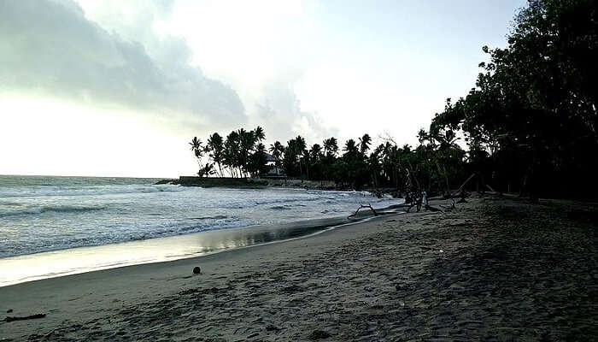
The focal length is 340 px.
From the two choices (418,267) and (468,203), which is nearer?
(418,267)

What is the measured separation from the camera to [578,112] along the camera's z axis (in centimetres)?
1566

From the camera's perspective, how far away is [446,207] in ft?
75.6

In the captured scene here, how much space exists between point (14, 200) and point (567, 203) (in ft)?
159

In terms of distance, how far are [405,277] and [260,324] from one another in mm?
2703

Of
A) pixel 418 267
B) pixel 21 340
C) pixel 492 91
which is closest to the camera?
pixel 21 340

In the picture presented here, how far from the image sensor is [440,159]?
38281 mm

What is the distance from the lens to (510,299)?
4.27 meters

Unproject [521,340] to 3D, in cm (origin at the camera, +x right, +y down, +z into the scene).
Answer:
(204, 156, 315)

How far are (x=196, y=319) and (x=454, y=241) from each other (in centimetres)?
689

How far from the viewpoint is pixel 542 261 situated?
20.6ft

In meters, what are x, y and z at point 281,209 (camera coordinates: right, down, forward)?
(-1.48, 3.22, 29.03)

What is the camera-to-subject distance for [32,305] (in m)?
5.96

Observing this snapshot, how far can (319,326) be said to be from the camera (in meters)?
3.91

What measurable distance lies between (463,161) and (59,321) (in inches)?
1626

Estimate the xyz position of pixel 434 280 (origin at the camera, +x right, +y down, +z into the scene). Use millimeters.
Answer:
(2103, 1692, 5320)

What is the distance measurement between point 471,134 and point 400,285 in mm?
24053

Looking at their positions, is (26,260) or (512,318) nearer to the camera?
(512,318)

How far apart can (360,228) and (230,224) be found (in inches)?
304

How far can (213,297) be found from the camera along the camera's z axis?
219 inches

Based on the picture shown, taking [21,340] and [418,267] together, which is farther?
[418,267]

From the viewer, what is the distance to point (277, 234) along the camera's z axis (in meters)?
15.1

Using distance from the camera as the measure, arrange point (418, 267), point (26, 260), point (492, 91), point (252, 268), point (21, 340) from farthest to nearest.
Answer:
point (492, 91) > point (26, 260) > point (252, 268) > point (418, 267) > point (21, 340)
